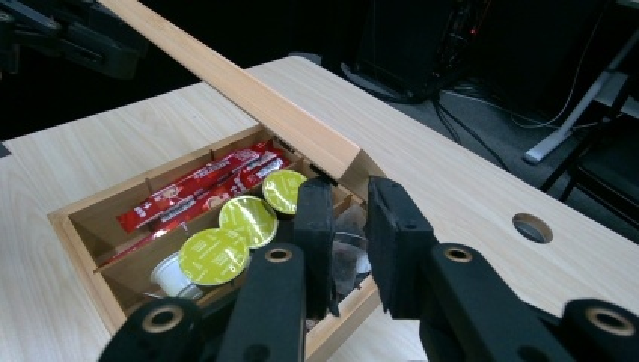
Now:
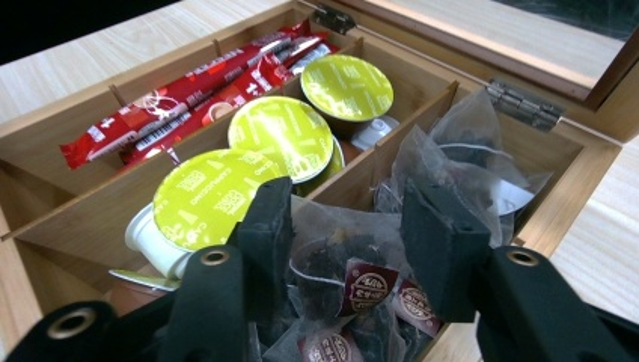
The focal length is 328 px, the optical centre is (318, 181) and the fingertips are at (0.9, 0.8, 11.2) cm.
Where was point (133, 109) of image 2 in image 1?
[163, 198]
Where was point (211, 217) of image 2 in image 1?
[210, 267]
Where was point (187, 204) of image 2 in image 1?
[197, 259]
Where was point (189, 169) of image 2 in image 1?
[197, 239]
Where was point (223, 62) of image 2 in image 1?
[217, 170]
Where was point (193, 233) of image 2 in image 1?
[200, 274]
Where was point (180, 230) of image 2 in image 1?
[193, 272]
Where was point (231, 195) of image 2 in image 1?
[220, 255]
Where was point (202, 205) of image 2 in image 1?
[205, 260]
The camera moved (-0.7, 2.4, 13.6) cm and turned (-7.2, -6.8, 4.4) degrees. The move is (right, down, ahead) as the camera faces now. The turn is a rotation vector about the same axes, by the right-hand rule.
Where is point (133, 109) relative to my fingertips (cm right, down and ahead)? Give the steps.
Same point in image 1: (163, 198)
Lens distortion: small
With the camera's turn undone = (163, 198) rotated by (7.2, 6.8, -4.4) degrees = (208, 167)
Disparity in x = 208 − 133 = 75 px
Pixels from centre = 208 − 318 = -110 px
Depth = (focal length × move right − pixels from centre × move ahead) / disparity = (328 × (-0.7) − (-110) × 13.6) / 75 = (-229.6 − (-1496)) / 75 = 1266.4 / 75 = 16.9 cm
Right of the camera = (x − centre x) × depth / focal length = (133 − 318) × 16.9 / 328 = -9.5 cm
Down from the camera = (y − centre y) × depth / focal length = (109 − 181) × 16.9 / 328 = -3.7 cm
From the fingertips = (right, down, depth) − fingertips = (-9.5, -3.7, 16.9) − (0.9, 0.8, 11.2) = (-10.4, -4.5, 5.7) cm
Between the fingers? no
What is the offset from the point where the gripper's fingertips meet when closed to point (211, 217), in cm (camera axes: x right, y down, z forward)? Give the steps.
Same point in image 1: (210, 267)
Lens distortion: small
With the camera's turn undone = (210, 267) rotated by (7.2, 6.8, -4.4) degrees = (259, 228)
Disparity in x = 259 − 211 = 48 px
Pixels from centre = 259 − 318 = -59 px
Depth = (focal length × move right − pixels from centre × move ahead) / disparity = (328 × (-0.7) − (-59) × 13.6) / 48 = (-229.6 − (-802.4)) / 48 = 572.8 / 48 = 11.9 cm
Right of the camera = (x − centre x) × depth / focal length = (211 − 318) × 11.9 / 328 = -3.9 cm
Down from the camera = (y − centre y) × depth / focal length = (217 − 181) × 11.9 / 328 = 1.3 cm
From the fingertips = (right, down, depth) − fingertips = (-3.9, 1.3, 11.9) − (0.9, 0.8, 11.2) = (-4.8, 0.5, 0.7) cm
Between the fingers? maybe
